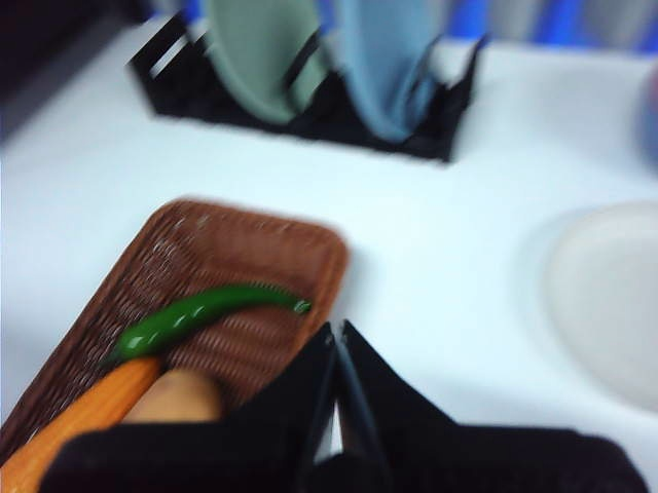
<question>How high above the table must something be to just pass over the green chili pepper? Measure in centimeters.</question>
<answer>5.7 cm</answer>
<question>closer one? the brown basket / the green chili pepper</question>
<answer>the green chili pepper</answer>
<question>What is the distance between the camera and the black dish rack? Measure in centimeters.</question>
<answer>61.8 cm</answer>
